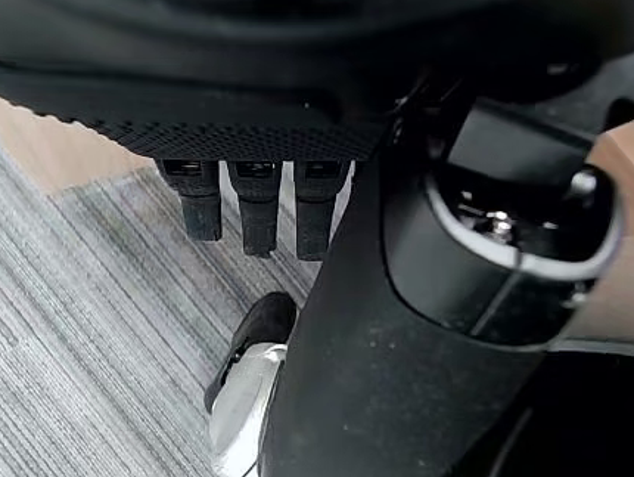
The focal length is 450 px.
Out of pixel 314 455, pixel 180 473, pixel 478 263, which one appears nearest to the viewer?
pixel 478 263

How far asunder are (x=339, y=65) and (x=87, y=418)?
1.947 feet

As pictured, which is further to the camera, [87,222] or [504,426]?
[87,222]

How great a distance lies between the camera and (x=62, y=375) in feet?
1.725

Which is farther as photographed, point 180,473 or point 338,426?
point 180,473

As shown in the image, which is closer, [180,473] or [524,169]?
[524,169]

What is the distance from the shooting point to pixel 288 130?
7.0 cm

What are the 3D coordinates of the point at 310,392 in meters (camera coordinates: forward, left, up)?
(0.096, 0.002, -0.033)

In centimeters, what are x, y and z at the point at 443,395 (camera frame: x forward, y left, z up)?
(8.0, -2.2, -2.7)

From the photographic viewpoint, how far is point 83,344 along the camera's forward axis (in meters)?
0.537

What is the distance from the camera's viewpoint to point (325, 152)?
0.081 m

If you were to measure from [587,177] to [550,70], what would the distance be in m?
0.019

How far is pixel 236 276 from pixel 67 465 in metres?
0.292

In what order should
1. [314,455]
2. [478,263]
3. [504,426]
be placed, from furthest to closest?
[504,426] → [314,455] → [478,263]

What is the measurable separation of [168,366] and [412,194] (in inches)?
21.91

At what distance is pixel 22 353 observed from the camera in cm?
51.9

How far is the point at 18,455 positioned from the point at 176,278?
0.263m

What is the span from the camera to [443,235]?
0.202 feet

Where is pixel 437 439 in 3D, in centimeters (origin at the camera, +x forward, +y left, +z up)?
(8.7, -2.3, -3.8)

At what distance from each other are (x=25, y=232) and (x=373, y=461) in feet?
1.924

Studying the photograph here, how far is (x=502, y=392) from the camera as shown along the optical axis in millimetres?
75

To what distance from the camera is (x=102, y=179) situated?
22.67 inches

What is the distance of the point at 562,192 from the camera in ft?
0.210
